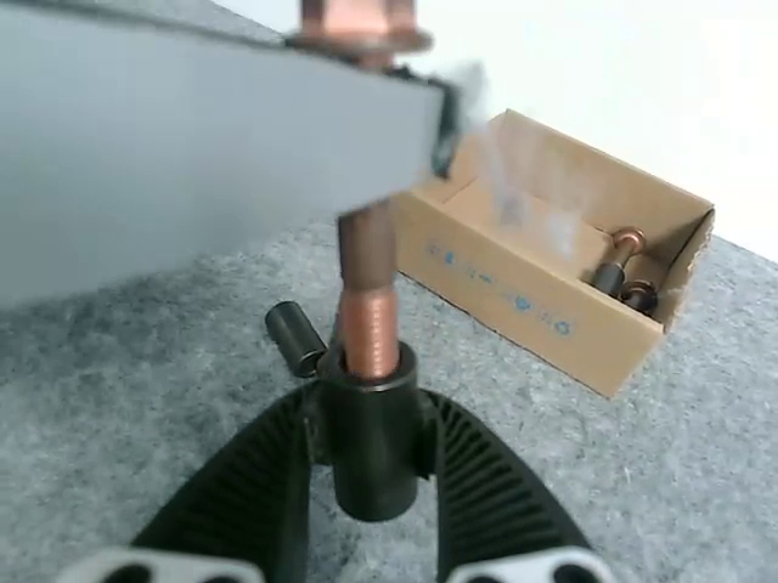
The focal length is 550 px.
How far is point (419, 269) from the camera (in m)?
0.299
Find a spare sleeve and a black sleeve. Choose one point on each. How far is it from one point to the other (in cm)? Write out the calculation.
Spare sleeve: pixel (293, 332), depth ≈ 24.7 cm
Black sleeve: pixel (367, 443), depth ≈ 10.9 cm
Offset in the image plane ≈ 4.5 cm
Depth offset = 24.7 − 10.9 = 13.8 cm
Distance = √(offset in the image plane² + depth offset²) = √(4.5² + 13.8²) = 14.5 cm
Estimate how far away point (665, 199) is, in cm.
35.2
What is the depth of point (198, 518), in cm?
8.1
